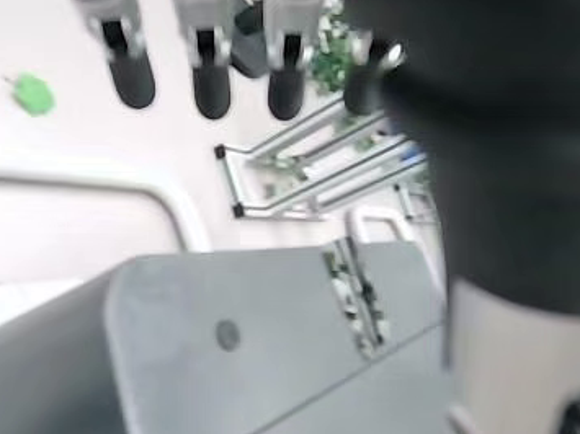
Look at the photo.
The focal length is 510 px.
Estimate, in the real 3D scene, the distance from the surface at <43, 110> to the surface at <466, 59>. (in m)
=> Looks like 0.923 metres.
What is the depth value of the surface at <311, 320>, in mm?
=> It's 454 millimetres away.
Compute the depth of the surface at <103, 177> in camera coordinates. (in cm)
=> The surface at <103, 177> sits about 87.6 centimetres away.
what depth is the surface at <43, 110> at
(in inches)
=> Approximately 34.0 inches.
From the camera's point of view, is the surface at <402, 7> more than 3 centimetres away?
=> Yes.
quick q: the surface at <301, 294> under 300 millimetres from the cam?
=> No.
